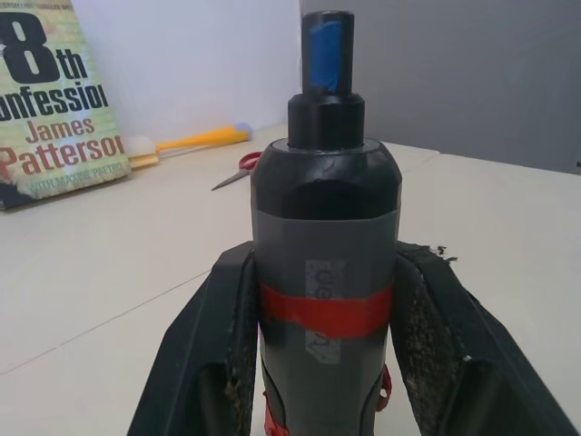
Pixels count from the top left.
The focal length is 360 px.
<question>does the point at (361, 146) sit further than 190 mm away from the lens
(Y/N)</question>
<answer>N.</answer>
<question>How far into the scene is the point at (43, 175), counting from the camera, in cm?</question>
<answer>It's 44.2 cm away.</answer>
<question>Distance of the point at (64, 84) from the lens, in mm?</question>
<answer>Looks like 454 mm.</answer>
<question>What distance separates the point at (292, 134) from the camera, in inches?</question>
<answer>That's 3.0 in.</answer>
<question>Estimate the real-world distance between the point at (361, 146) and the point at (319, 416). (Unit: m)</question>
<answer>The distance is about 0.063 m.</answer>
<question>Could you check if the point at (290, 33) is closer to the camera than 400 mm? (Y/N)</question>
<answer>N.</answer>
